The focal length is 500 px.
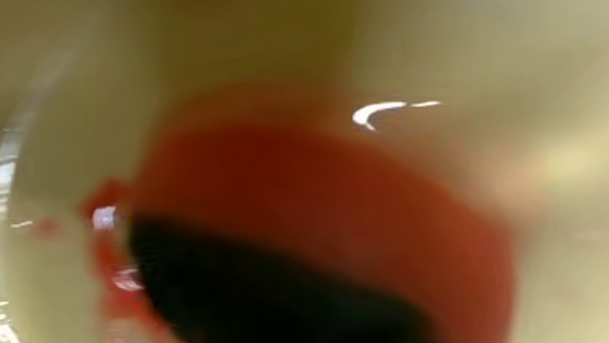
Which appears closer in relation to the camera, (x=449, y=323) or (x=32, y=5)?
(x=32, y=5)

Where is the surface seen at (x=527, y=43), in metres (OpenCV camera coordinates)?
(0.029, -0.016, 0.069)

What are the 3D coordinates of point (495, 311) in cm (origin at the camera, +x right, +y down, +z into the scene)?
(3.3, 2.4, 8.7)

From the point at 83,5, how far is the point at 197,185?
3.0 centimetres

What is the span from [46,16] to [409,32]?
0.050 m

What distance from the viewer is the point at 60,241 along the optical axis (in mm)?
81

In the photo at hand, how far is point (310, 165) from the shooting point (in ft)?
0.248

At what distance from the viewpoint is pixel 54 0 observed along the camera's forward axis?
66 millimetres

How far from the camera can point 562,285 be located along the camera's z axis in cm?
8.4

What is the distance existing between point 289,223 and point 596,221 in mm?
47

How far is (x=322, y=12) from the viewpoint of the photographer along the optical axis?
0.221 feet

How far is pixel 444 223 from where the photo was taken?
0.262 ft

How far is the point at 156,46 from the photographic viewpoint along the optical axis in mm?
69

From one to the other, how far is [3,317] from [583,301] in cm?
10.2

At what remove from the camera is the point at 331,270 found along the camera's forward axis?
0.081 m

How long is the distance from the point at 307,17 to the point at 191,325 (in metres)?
0.054

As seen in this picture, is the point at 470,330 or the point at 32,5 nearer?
the point at 32,5

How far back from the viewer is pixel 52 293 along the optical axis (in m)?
0.084

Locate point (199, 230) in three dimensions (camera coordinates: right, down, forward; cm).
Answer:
(-1.7, 1.0, 7.9)

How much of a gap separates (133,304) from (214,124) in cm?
3.6
